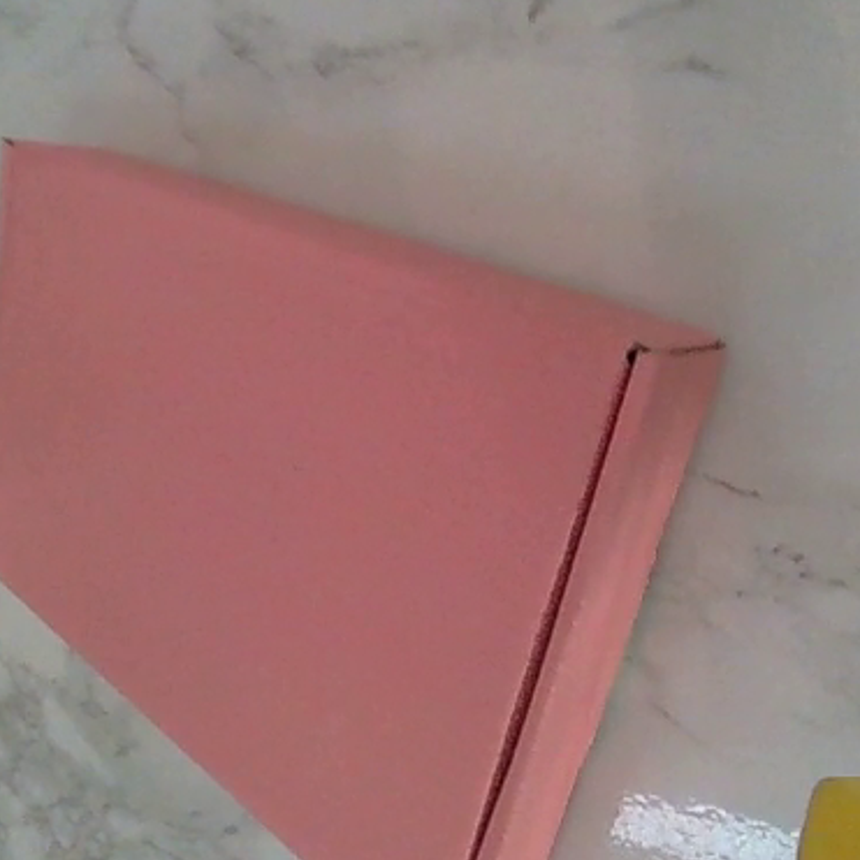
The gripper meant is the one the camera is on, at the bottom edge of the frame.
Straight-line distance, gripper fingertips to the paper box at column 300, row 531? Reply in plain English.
Estimated at 9.7 cm.
